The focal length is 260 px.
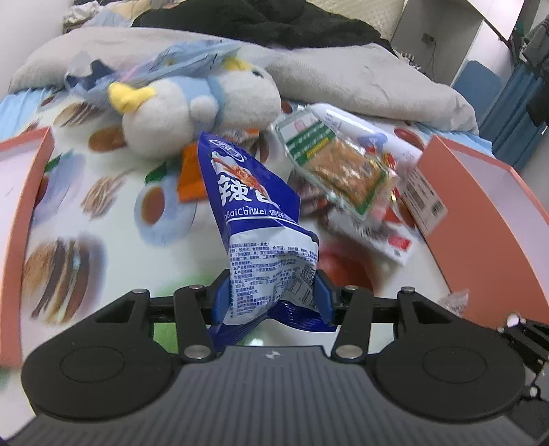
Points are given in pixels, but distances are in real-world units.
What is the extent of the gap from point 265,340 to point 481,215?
275 millimetres

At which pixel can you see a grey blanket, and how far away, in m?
(360, 82), 0.500 m

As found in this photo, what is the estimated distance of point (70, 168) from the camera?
253 mm

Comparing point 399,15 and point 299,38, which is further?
point 399,15

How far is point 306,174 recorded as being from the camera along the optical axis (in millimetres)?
285

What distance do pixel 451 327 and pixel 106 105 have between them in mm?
433

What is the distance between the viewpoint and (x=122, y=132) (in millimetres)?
315

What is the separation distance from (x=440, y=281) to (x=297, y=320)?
245 millimetres

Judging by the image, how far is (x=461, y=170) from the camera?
0.258 meters

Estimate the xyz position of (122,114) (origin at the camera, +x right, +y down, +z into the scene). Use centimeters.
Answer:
(-24.9, -17.5, 34.1)

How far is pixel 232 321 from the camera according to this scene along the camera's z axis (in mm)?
132

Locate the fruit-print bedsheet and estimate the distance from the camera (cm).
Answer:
[103,213], 23.2 cm

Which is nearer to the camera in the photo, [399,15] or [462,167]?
[462,167]

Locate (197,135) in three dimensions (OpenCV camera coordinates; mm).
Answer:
(-89, -101, 278)

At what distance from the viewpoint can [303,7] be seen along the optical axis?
61.2cm

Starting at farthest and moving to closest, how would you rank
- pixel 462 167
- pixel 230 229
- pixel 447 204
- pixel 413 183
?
pixel 413 183
pixel 447 204
pixel 462 167
pixel 230 229

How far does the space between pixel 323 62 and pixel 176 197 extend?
0.454 metres

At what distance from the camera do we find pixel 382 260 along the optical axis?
0.938 feet

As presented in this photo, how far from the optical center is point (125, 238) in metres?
0.223
